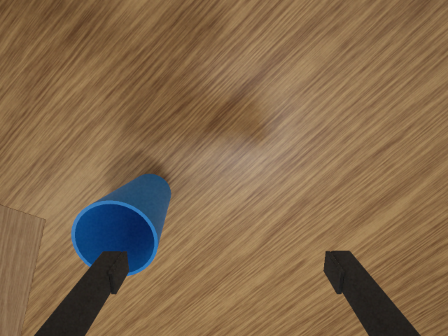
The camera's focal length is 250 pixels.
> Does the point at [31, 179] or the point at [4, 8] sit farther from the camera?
point at [31, 179]
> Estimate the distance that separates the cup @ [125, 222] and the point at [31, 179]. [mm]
141
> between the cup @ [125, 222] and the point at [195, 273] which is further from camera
point at [195, 273]
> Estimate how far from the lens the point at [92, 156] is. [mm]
304
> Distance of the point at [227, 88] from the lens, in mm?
282
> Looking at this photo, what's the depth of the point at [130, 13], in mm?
262
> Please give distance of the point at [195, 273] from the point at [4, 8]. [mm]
375
